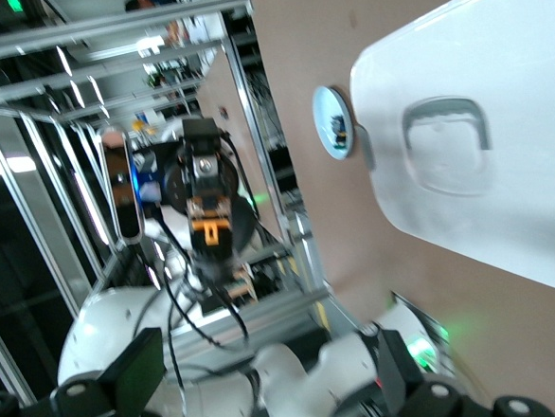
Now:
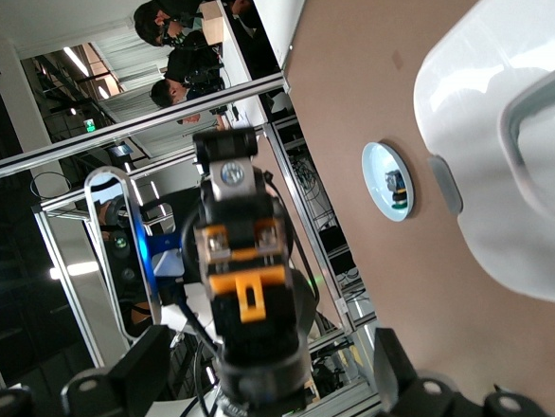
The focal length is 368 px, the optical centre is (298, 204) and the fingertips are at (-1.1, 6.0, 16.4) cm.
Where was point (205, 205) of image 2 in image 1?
[190, 181]
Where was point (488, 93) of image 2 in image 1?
[395, 96]
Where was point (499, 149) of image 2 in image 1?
[397, 135]
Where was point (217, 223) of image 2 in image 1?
[197, 195]
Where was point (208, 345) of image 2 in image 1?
[179, 250]
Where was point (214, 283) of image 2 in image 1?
[194, 225]
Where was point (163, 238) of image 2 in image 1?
[147, 174]
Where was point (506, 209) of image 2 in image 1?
[398, 175]
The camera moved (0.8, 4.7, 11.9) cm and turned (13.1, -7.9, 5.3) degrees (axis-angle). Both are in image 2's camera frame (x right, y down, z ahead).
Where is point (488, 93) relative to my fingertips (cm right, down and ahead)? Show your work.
Same point in image 1: (395, 96)
Lens distortion: small
Corrected for the turn = (395, 96) rotated by (-13.1, 7.9, -5.3) degrees = (439, 170)
Shift in y = 170 - 93 = 77 px
Pixels from centre = 170 - 204 = -34 px
Depth = (focal length · move down - pixels from centre · move ahead) / shift = (368 · 4.7 - (-34) · 11.9) / 77 = (1729.6 - (-404.6)) / 77 = 2134.2 / 77 = 27.7 cm
Right of the camera ≈ 14.4 cm
Down from the camera ≈ -8.5 cm
Offset = (right, down, depth) - fingertips = (14.4, -8.5, 27.7) - (-1.1, 6.0, 16.4) = (15.5, -14.5, 11.3) cm
Between the fingers? no
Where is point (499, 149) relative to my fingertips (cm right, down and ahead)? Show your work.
Same point in image 1: (397, 135)
Lens distortion: small
Corrected for the turn = (397, 135) rotated by (-13.1, 7.9, -5.3) degrees = (448, 207)
Shift in y = 207 - 149 = 58 px
Pixels from centre = 207 - 204 = 3 px
Depth = (focal length · move down - pixels from centre · move ahead) / shift = (368 · 4.7 - 3 · 11.9) / 58 = (1729.6 - 35.7) / 58 = 1693.9 / 58 = 29.2 cm
Right of the camera = (x - centre x) · depth / focal length = (499 - 298) · 29.2 / 368 = 15.9 cm
Down from the camera = (y - centre y) · depth / focal length = (149 - 204) · 29.2 / 368 = -4.4 cm
Offset = (right, down, depth) - fingertips = (15.9, -4.4, 29.2) - (-1.1, 6.0, 16.4) = (17.0, -10.4, 12.8) cm
Between the fingers? no
